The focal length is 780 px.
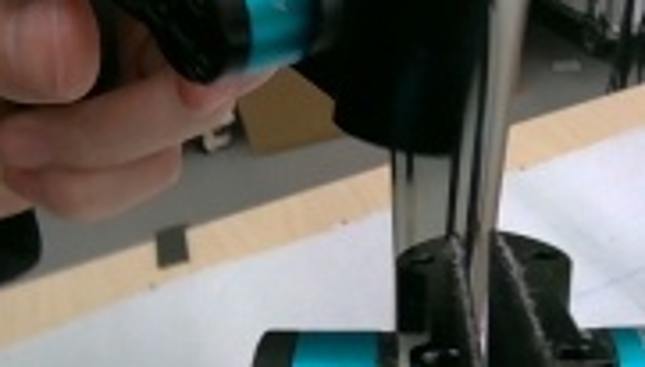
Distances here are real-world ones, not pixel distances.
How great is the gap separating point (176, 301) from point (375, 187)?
0.567 feet

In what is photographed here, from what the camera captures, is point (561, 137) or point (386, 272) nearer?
point (386, 272)

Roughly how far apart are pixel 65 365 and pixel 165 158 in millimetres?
254

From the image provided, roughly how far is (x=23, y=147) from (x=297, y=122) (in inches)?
70.28

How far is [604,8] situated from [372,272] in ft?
6.20

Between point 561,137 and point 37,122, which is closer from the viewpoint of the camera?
point 37,122

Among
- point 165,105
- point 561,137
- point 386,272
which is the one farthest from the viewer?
point 561,137

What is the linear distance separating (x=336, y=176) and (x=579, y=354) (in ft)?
5.86

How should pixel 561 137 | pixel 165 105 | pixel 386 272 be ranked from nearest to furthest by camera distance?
pixel 165 105 < pixel 386 272 < pixel 561 137

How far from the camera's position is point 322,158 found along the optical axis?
1.95 m

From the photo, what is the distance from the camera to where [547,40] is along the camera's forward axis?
236.4cm

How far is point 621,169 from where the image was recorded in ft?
1.62

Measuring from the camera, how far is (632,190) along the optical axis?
18.54 inches

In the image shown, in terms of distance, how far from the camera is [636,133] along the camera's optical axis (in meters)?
0.53

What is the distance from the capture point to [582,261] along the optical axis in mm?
419

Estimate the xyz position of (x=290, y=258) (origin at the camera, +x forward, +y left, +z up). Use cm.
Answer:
(46.9, 1.8, -4.6)

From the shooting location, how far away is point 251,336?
1.349 ft

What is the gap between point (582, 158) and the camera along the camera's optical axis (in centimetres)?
51.5

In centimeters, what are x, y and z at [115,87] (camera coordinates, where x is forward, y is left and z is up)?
(19.2, 4.8, 2.2)

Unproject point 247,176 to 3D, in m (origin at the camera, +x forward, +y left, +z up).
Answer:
(1.927, 0.176, 0.013)

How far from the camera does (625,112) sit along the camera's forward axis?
60.4 centimetres

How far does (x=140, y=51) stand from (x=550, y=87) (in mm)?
2027
